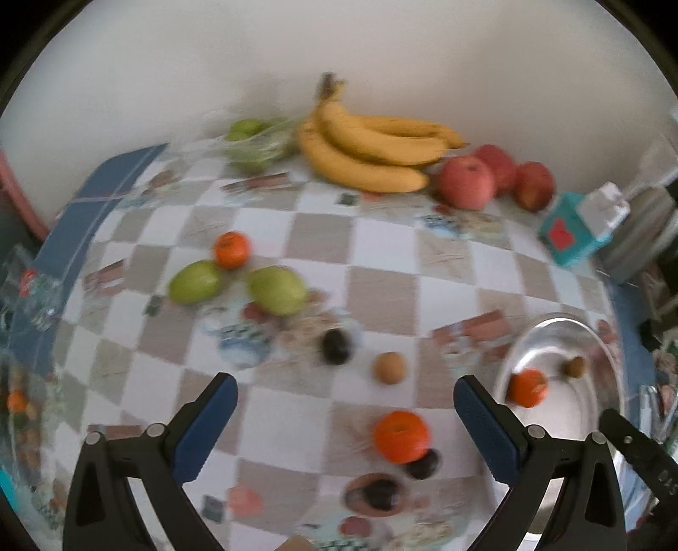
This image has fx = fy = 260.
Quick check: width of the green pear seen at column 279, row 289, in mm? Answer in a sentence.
Edge to edge, the green pear seen at column 279, row 289 spans 46 mm.
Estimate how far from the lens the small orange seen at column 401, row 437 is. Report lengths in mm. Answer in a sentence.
The z-distance from the camera to the small orange seen at column 401, row 437 is 155 mm.
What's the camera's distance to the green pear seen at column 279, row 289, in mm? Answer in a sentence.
The camera sees the green pear seen at column 279, row 289 at a depth of 200 mm.
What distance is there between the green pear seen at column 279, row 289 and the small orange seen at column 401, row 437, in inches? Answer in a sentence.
The distance from the green pear seen at column 279, row 289 to the small orange seen at column 401, row 437 is 5.6 in.
